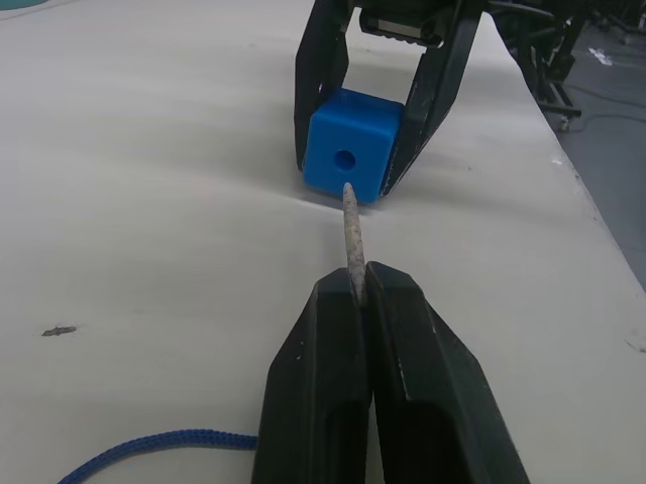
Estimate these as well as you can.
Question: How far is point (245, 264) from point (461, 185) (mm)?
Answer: 101 millimeters

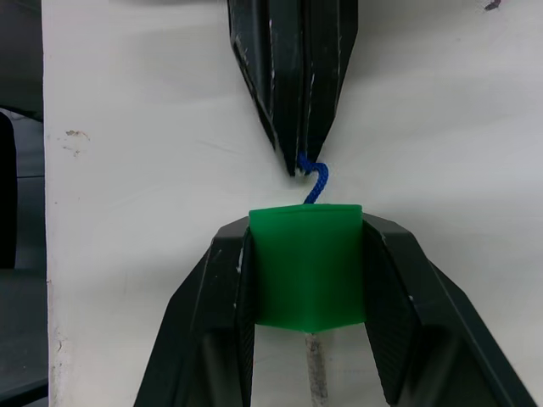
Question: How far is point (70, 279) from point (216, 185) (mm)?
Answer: 52 millimeters

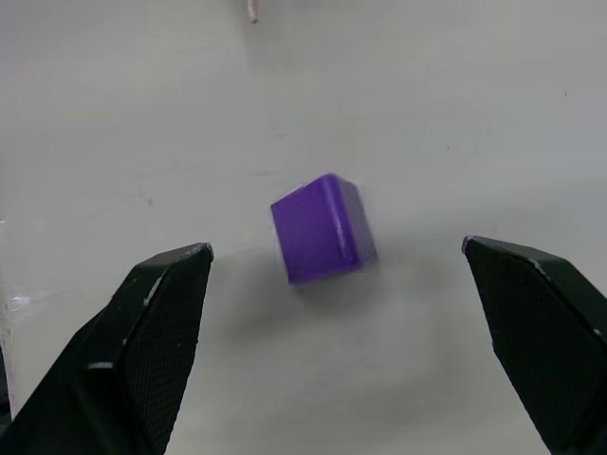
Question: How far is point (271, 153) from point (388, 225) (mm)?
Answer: 47 millimeters

